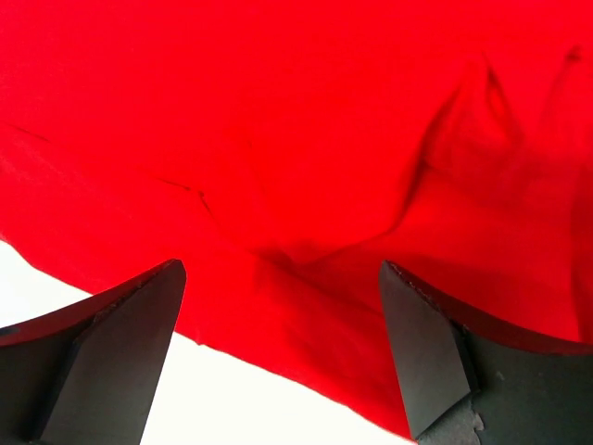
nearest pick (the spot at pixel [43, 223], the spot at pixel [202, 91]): the spot at pixel [202, 91]
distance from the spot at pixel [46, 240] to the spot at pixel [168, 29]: 7.7 in
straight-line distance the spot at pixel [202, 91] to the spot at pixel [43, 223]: 7.2 in
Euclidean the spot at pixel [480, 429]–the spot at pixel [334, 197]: 5.1 in
